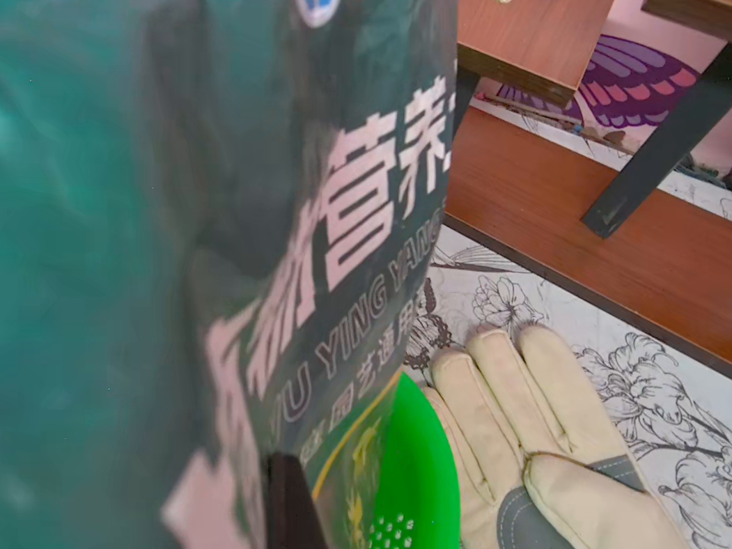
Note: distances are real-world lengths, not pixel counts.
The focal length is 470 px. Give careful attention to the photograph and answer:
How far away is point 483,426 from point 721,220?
31.9 cm

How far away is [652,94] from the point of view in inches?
21.46

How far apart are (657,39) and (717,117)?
0.633ft

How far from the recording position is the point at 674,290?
45.3cm

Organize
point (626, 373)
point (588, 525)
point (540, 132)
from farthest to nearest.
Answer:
point (540, 132) → point (626, 373) → point (588, 525)

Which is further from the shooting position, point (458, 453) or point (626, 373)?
point (626, 373)

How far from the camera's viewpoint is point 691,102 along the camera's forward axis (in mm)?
360

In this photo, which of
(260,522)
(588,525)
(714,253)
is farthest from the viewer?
(714,253)

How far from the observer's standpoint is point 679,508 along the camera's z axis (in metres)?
0.380

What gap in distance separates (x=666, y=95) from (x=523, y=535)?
0.440m

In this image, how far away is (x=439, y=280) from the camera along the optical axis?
1.412 ft

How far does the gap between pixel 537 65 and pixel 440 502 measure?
257 millimetres

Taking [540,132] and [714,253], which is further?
[540,132]

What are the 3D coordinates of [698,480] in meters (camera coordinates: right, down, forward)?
(0.221, 0.128, 0.393)

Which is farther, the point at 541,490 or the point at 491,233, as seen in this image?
the point at 491,233

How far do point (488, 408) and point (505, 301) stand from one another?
9.9cm

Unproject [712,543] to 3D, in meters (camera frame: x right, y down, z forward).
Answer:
(0.214, 0.157, 0.373)

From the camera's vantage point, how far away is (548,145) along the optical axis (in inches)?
20.39

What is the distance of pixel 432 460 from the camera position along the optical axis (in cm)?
25.8

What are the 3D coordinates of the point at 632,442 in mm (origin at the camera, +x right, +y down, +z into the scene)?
(183, 108, 397)

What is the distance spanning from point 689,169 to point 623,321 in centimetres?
22.2

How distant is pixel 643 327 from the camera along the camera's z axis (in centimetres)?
44.1

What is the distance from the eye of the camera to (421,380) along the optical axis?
383 mm
